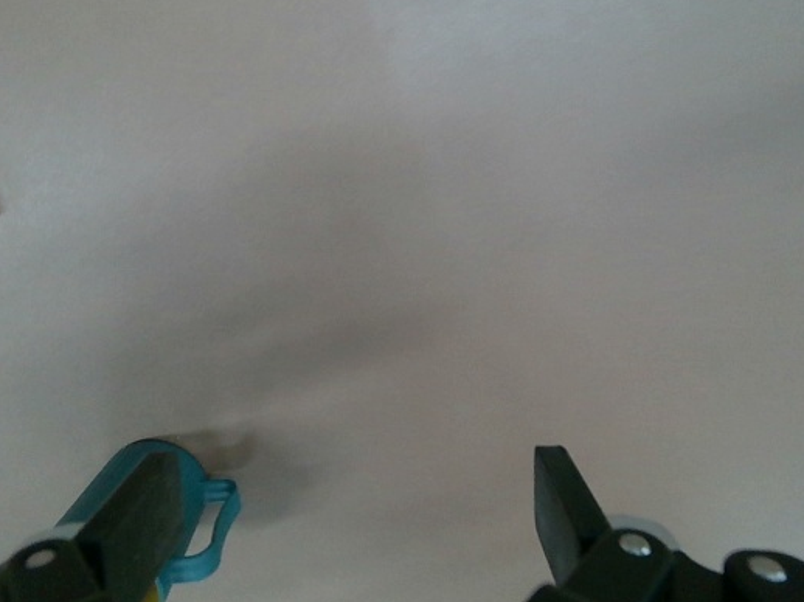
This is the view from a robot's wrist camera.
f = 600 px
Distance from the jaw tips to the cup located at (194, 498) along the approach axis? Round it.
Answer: 0.23m.
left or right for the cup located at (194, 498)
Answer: Left.
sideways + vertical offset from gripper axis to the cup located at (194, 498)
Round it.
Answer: 0.13m left, 0.14m down.
